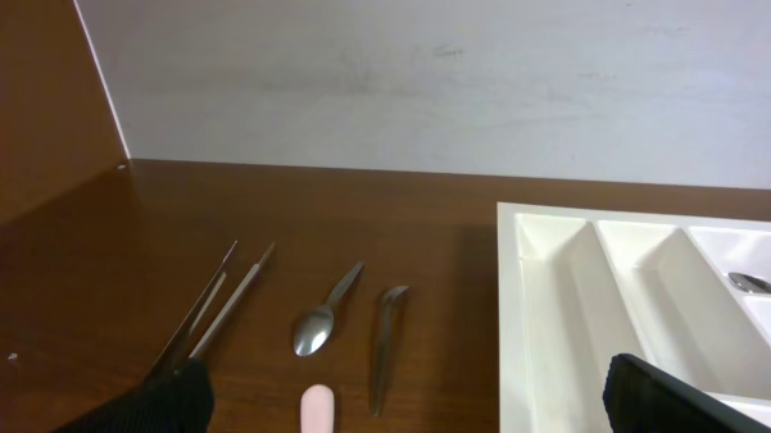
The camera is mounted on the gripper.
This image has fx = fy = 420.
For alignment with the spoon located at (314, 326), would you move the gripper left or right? Left
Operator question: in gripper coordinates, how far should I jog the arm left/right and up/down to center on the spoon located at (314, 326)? Left by 3.1 inches and down by 5.7 inches
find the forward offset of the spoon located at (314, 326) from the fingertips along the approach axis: About 7.8 inches
